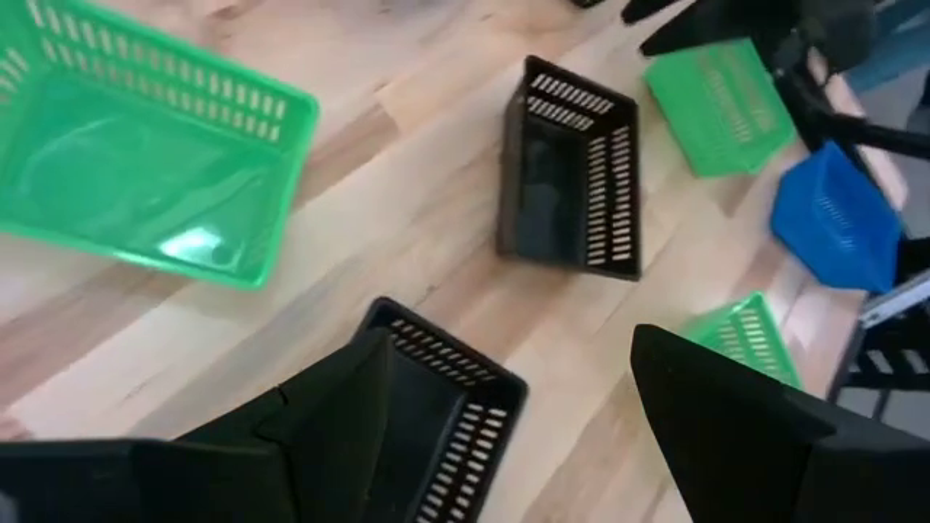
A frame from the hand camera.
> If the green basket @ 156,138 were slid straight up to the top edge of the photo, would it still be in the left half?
yes
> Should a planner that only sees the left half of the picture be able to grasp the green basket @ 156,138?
yes
